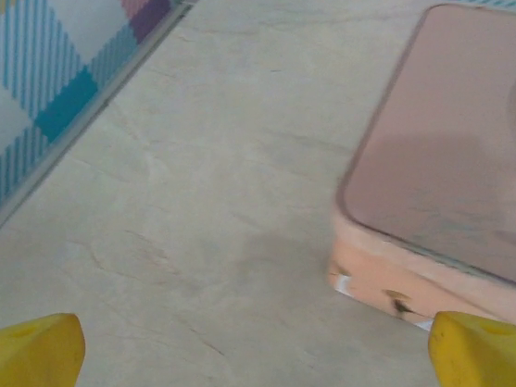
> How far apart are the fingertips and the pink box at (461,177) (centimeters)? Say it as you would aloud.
Twelve centimetres.
